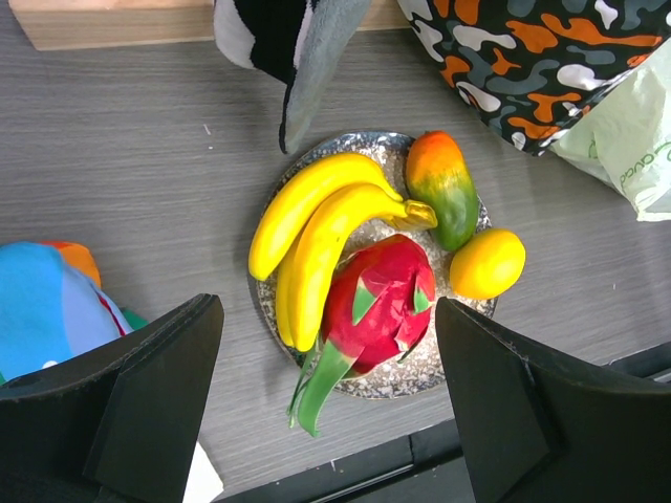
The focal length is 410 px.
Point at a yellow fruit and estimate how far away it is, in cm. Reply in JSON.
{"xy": [488, 266], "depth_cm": 40.0}
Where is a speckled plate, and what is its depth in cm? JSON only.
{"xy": [394, 379], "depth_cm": 41.1}
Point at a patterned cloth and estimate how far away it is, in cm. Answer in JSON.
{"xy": [532, 62], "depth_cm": 34.2}
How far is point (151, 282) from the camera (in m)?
0.35
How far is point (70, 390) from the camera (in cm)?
6.4
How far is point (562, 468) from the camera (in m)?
0.07
